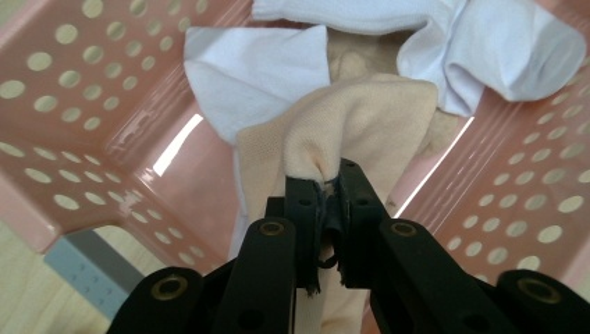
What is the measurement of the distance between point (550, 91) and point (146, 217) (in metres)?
0.237

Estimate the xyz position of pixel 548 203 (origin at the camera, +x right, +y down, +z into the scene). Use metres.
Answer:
(0.109, 0.016, 0.129)

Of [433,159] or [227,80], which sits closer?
[227,80]

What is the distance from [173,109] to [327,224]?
0.458 feet

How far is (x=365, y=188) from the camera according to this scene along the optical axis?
8.9cm

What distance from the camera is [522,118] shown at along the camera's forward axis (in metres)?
0.188

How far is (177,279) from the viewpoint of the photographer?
6.1 cm

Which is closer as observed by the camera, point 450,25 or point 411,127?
point 411,127

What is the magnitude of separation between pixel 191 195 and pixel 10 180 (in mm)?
88

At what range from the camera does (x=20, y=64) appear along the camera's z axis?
11.5 centimetres

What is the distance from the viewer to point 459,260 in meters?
0.150

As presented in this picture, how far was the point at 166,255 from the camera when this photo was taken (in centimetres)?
13.6

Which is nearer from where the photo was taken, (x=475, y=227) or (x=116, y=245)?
(x=475, y=227)

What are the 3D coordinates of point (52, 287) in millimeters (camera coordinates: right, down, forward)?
(-143, 71, 176)

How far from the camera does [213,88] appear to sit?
157mm

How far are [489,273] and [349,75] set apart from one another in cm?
12.1

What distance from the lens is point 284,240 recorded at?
6.9cm

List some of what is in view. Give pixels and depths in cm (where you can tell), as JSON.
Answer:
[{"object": "beige sock", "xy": [355, 132]}, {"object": "grey label", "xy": [86, 269], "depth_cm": 9.8}]
